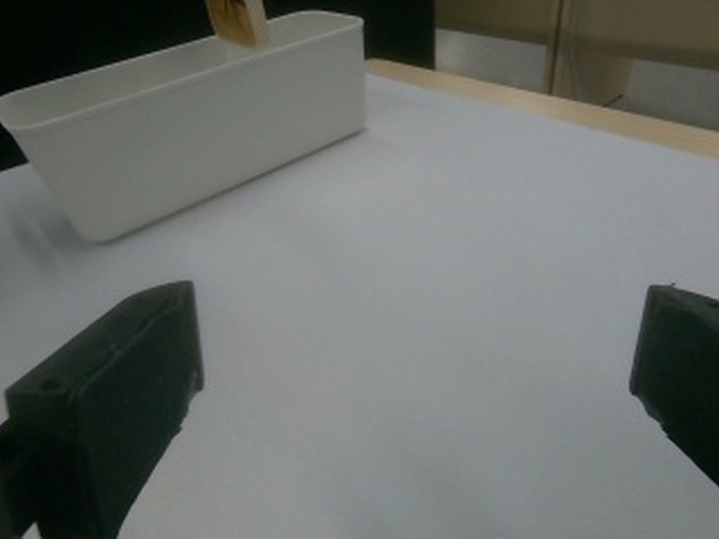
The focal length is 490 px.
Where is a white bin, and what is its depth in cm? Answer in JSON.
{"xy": [144, 133], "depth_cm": 33.5}
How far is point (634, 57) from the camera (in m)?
1.582
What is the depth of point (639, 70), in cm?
224.6
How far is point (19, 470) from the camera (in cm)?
5.4
